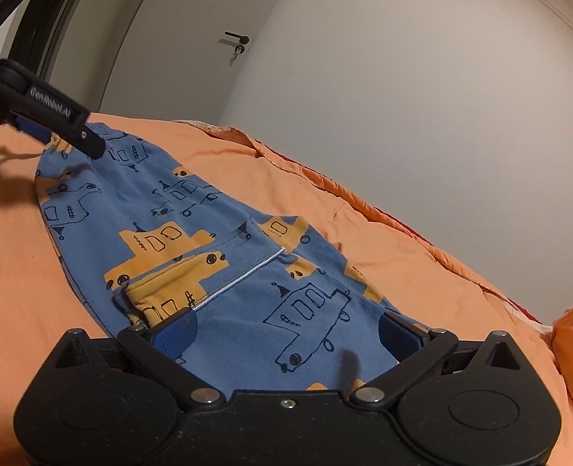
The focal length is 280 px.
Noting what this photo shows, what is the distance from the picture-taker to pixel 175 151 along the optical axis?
383 millimetres

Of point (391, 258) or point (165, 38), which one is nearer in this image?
point (391, 258)

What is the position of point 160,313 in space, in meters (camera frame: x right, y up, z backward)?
(-0.064, -0.040, -0.128)

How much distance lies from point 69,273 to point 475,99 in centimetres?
169.4

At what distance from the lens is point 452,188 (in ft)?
4.243

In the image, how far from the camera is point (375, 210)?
545 mm

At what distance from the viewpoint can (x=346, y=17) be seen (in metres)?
1.242

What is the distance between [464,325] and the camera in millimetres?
298

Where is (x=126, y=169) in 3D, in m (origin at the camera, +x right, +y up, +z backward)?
(-0.162, 0.066, -0.245)

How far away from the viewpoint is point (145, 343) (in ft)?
0.248

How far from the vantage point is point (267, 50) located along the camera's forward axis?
1426 mm

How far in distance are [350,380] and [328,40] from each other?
1.672 m

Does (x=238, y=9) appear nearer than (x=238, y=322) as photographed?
No

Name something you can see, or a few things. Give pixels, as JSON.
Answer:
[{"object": "orange bed sheet", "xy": [15, 281]}, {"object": "orange pillow", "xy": [570, 344]}]

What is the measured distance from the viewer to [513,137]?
3.593ft

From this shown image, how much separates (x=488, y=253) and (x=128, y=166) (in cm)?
169.0

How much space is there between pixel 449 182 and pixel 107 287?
153.8 centimetres

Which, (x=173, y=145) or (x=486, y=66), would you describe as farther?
(x=486, y=66)
